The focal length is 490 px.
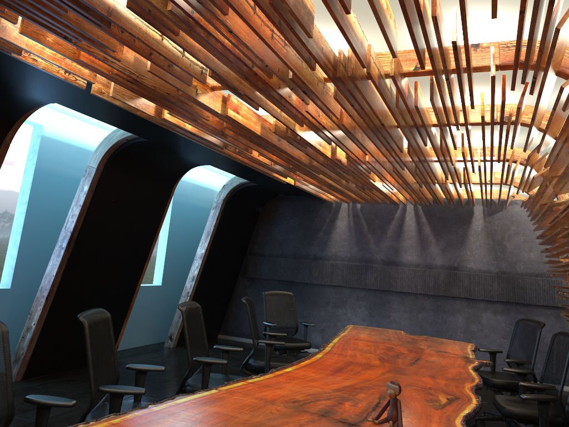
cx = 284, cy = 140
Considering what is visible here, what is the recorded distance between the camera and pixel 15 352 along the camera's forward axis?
237 inches

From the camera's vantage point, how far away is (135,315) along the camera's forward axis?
8679mm

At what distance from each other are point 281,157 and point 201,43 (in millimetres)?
3257

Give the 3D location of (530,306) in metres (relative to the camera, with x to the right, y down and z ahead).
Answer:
(4.21, 2.84, 8.34)

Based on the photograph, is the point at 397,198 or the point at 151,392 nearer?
the point at 151,392

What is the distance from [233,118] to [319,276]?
620 cm

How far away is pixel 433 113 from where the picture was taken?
190 inches

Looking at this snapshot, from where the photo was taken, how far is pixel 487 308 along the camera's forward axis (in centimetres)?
857

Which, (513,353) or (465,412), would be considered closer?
(465,412)

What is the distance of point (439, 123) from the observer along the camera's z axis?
4134 millimetres

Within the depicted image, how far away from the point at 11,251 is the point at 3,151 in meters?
2.15

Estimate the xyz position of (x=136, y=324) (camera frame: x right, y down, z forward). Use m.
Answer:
(-2.63, 3.29, 8.70)

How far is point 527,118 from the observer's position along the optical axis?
4.48 meters

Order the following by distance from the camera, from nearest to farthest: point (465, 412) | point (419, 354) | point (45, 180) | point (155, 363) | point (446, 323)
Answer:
point (465, 412) < point (419, 354) < point (45, 180) < point (155, 363) < point (446, 323)

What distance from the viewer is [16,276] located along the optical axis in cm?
651

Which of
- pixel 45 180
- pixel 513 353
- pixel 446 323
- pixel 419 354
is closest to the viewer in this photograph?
pixel 419 354

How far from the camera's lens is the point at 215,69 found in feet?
11.1

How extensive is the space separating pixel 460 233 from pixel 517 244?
0.96m

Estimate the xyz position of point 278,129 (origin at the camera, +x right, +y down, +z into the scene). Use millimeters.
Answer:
(-59, -112, 4936)

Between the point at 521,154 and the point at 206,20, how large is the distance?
4737mm

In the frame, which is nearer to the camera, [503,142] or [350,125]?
[350,125]

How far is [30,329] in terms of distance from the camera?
6.02 meters

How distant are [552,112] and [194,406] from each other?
304 cm
